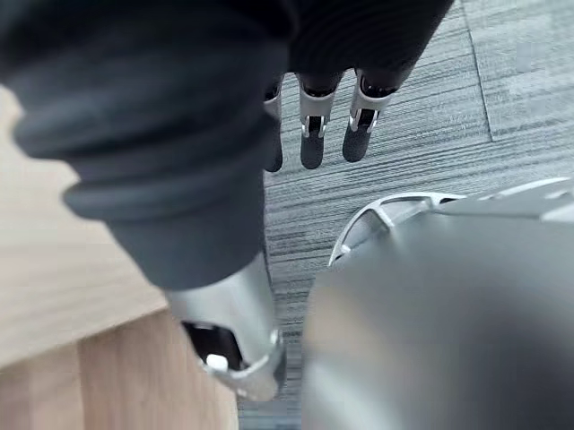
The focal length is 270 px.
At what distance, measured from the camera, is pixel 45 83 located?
0.04 m

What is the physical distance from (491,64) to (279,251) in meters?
0.56

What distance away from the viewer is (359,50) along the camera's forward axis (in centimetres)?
7.8

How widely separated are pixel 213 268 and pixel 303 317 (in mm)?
583

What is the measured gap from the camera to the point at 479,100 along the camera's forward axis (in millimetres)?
523

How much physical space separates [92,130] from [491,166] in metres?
0.65

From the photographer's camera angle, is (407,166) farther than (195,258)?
Yes

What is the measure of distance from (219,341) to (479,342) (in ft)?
0.29

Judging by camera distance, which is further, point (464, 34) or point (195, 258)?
point (464, 34)

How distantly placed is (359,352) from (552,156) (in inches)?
25.03

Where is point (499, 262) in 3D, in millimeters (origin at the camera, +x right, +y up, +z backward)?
(103, -18, -126)

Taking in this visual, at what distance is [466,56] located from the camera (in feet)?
1.74

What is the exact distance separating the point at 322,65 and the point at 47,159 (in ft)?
0.24

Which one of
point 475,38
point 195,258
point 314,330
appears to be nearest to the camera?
point 195,258

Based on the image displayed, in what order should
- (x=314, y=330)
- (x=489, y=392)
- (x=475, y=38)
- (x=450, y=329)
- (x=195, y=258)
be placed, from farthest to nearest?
1. (x=475, y=38)
2. (x=314, y=330)
3. (x=450, y=329)
4. (x=489, y=392)
5. (x=195, y=258)

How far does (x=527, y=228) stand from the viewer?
0.14 meters

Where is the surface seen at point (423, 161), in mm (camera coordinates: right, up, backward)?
(292, 128, -544)

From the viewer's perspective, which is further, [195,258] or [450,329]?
[450,329]

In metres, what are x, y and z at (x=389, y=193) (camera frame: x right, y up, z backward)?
(0.230, 0.067, -0.559)

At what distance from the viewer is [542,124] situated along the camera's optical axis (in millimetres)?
497

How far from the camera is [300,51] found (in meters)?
0.07

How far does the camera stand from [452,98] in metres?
0.53

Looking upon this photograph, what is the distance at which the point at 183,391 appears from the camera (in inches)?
22.99
